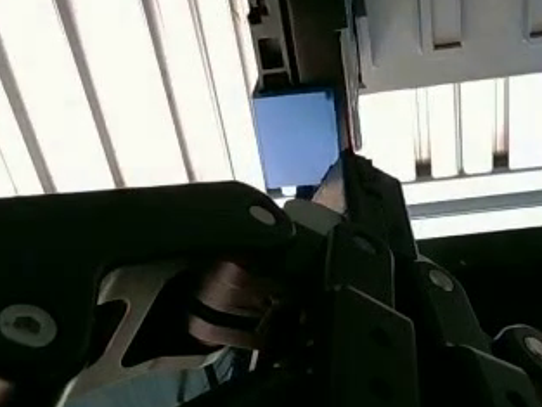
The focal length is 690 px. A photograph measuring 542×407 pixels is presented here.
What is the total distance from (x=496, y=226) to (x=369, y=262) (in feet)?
0.90

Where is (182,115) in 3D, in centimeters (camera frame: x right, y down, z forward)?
(-4.4, -4.4, 35.0)

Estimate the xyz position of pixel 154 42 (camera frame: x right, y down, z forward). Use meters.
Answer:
(-0.054, -0.076, 0.332)

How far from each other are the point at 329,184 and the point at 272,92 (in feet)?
0.12

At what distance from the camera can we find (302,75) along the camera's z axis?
0.17 metres

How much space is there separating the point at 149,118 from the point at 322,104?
0.19 meters

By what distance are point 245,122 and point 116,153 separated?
0.230ft

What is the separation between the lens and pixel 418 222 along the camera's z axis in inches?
14.44

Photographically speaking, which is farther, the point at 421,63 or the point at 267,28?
the point at 421,63

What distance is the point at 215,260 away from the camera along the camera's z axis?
10.5cm

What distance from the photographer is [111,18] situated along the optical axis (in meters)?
0.33

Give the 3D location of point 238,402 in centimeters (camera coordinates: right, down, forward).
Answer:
(-0.4, 2.4, 8.2)

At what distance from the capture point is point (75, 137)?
359 millimetres

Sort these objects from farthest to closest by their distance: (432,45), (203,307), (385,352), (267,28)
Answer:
1. (432,45)
2. (267,28)
3. (203,307)
4. (385,352)

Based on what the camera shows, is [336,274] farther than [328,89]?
No

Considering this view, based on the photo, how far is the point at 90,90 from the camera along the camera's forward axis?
0.35m

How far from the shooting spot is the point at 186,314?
0.11 meters

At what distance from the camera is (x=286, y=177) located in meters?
0.19

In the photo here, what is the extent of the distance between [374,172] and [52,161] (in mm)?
259

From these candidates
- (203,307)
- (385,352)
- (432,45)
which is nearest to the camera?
(385,352)

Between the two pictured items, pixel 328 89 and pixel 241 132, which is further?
pixel 241 132

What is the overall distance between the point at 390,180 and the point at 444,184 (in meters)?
0.22

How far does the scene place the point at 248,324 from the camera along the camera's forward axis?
11.4 cm
